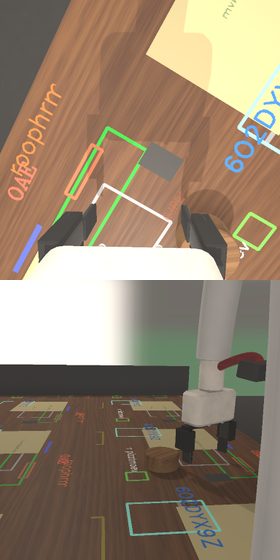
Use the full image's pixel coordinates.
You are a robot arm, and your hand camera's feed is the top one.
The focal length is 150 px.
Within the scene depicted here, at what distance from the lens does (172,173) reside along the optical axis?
0.549ft

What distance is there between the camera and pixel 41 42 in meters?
0.79

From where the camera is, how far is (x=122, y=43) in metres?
0.16

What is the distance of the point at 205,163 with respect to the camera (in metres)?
0.16

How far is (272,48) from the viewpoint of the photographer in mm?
144

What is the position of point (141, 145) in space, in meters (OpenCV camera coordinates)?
(0.002, 0.006, 0.167)

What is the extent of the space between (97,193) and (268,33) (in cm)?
24.0

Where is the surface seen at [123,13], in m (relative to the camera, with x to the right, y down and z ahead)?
(-0.016, -0.123, 0.152)

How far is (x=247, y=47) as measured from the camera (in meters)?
0.15

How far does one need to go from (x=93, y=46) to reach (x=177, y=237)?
21.8 cm

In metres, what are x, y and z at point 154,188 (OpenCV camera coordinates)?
(0.017, 0.054, 0.171)

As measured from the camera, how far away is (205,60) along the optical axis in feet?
0.49

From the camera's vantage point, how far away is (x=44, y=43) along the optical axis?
79.3cm

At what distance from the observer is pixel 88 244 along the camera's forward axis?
18.6cm
